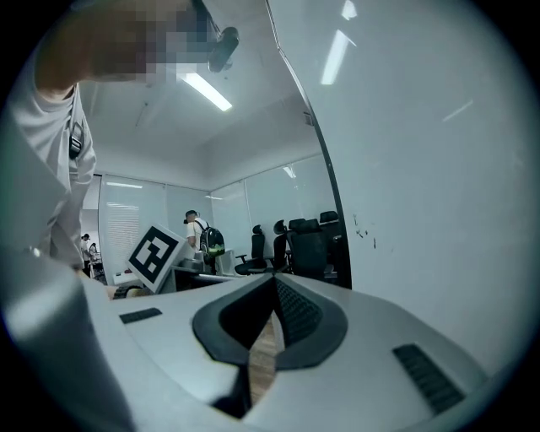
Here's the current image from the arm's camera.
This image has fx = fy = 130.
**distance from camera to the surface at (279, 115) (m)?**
2.421m

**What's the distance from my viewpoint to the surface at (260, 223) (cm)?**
272.7cm

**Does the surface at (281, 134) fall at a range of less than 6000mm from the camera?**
Yes

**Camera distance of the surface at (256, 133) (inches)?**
104.0in

